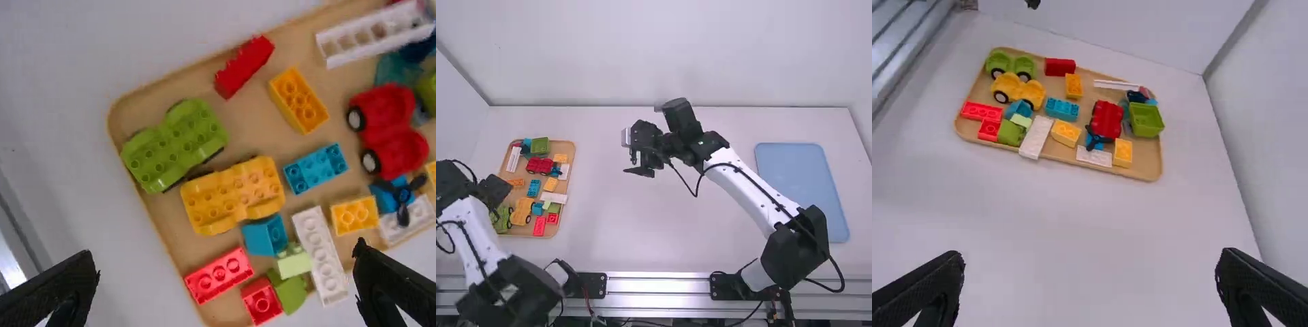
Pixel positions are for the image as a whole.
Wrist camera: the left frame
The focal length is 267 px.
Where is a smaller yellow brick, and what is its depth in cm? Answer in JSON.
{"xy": [354, 215], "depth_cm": 27.0}
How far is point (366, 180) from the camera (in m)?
0.294
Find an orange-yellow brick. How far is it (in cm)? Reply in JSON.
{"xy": [299, 102], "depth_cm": 27.1}
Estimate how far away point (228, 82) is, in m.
0.250
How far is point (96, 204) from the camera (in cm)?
27.0
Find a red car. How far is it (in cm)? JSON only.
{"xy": [388, 130], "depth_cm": 27.2}
